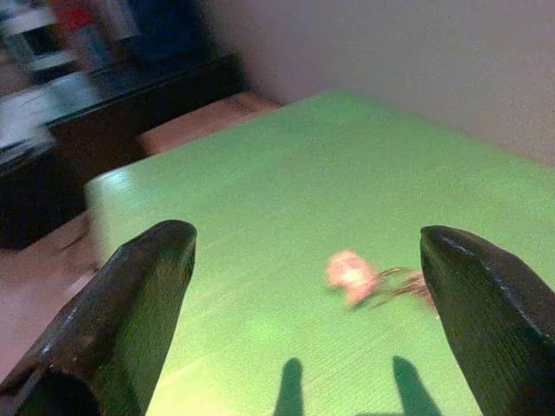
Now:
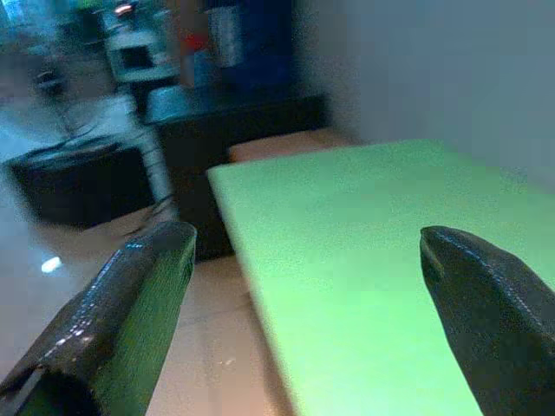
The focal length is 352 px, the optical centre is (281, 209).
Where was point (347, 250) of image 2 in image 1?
[242, 256]
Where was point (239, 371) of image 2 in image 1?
hidden
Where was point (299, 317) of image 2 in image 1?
[178, 365]
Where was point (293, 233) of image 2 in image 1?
hidden
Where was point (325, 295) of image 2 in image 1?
[212, 326]
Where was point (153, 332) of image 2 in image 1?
on the gripper
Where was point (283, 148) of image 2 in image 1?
[199, 125]
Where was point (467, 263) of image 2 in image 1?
on the gripper
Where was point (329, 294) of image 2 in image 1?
[216, 323]
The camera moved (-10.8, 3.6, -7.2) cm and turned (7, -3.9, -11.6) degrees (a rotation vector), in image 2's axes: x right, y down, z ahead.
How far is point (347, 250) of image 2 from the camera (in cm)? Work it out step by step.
Match in image 1: (242, 256)
Lens distortion: small
With the camera's turn undone = (242, 256) rotated by (-7, 3.9, 11.6) degrees = (252, 293)
Parallax in x = 252 - 347 = -95 px
Pixels from centre = 252 - 281 = -29 px
Depth = (focal length * move right - pixels from centre * move ahead) / parallax = (352 * (-10.8) - (-29) * (-7.2)) / (-95) = (-3801.6 - 208.8) / (-95) = -4010.4 / (-95) = 42.2 cm
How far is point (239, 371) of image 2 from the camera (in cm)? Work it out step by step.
Match in image 1: hidden, so can't triangulate
Estimated depth ~ 86.3 cm
